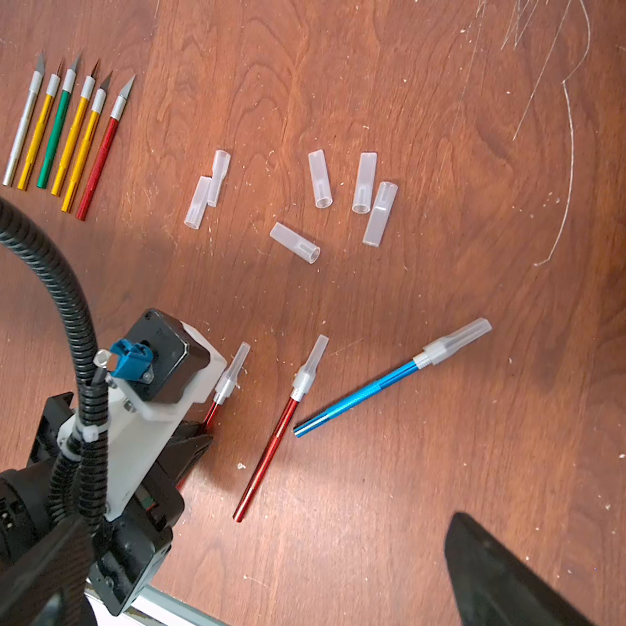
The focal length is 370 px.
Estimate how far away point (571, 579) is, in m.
0.215
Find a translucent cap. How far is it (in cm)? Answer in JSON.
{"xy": [307, 374], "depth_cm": 26.2}
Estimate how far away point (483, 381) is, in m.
0.238
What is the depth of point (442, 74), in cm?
26.5
